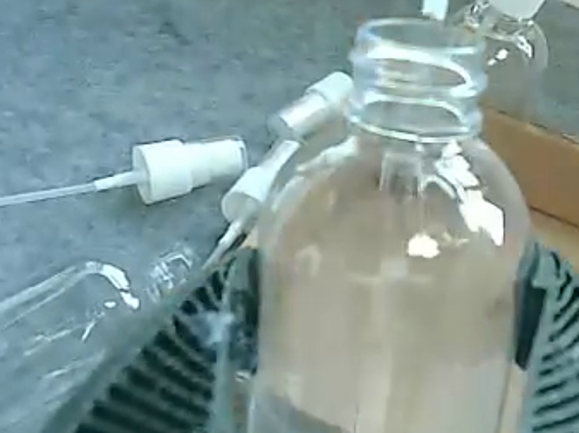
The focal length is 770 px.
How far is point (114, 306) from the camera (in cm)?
26.4
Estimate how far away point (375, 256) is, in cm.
10.3
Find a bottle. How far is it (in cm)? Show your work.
Pixel: (394, 237)
Edges: (261, 272), (513, 286)
Size in pixels = √((513 − 261)² + (286 − 272)²) = 252 px
Actual size ≈ 3.6 cm
Distance = focal length × actual size ÷ size in pixels = 770 × 3.6 ÷ 252 = 11.0 cm
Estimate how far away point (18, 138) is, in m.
0.32
